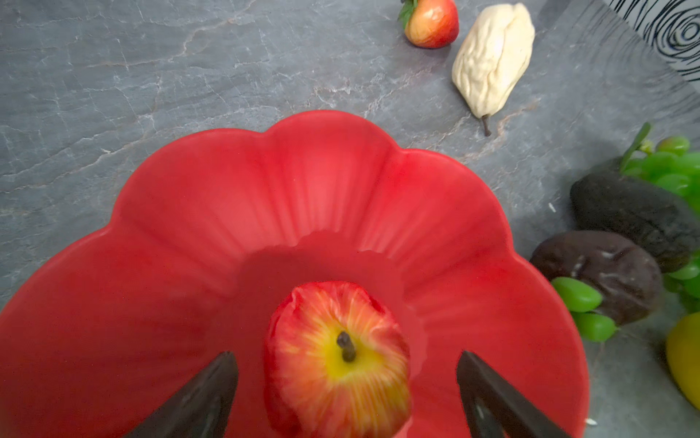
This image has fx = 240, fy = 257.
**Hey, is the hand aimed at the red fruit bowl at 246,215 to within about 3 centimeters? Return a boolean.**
false

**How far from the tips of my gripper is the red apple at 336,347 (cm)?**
0.8

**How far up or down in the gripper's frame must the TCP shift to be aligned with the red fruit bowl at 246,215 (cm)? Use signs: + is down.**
-2.0

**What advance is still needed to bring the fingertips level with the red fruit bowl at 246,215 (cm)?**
8.4

